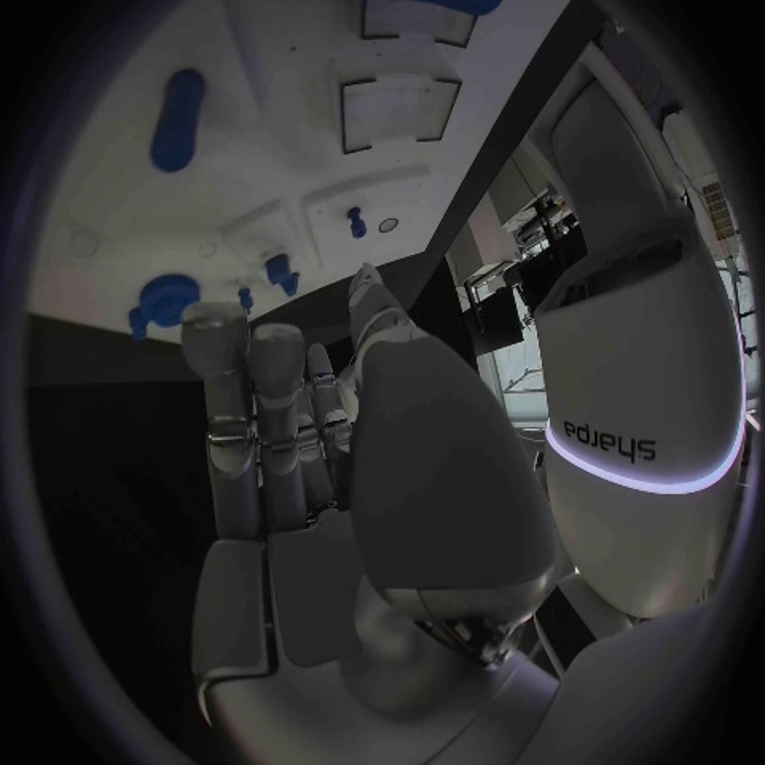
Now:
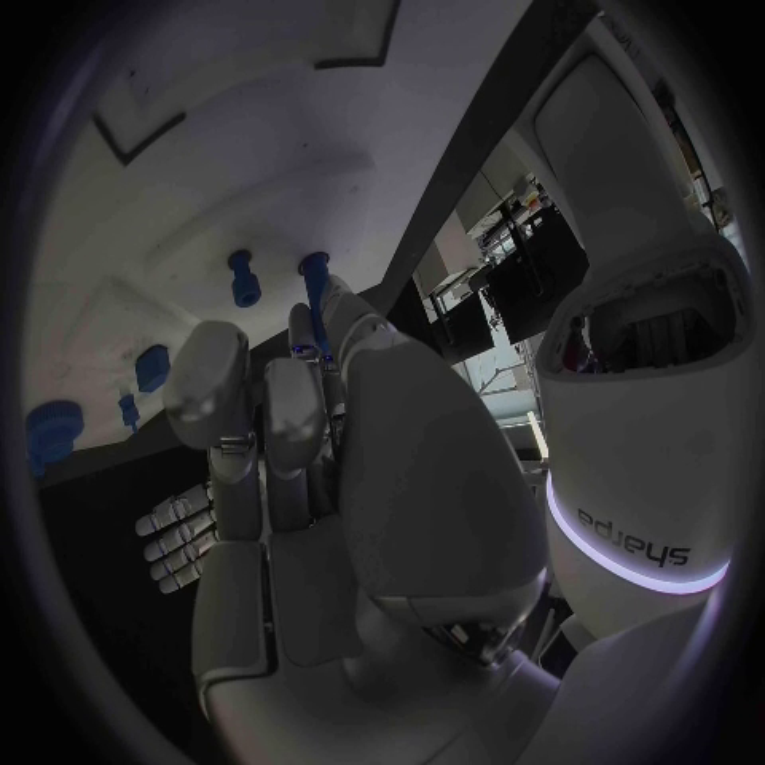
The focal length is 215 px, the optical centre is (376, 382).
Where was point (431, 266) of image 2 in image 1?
[465, 253]
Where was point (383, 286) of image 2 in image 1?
[425, 255]
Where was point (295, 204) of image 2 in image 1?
[388, 189]
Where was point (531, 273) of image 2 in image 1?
[560, 270]
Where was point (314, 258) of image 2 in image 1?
[390, 221]
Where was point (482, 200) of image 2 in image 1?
[517, 193]
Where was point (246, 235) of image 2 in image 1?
[359, 199]
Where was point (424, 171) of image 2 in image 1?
[459, 177]
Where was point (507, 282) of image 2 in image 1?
[538, 277]
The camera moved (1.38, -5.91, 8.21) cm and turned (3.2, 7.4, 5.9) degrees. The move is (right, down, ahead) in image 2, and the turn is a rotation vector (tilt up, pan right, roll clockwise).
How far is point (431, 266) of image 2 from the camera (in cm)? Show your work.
Match in image 1: (465, 253)
Lens distortion: too large to triangulate
Depth ≈ 133.8 cm
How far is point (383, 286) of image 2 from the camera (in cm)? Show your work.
Match in image 1: (425, 255)
Lens distortion: too large to triangulate
Depth ≈ 27.9 cm
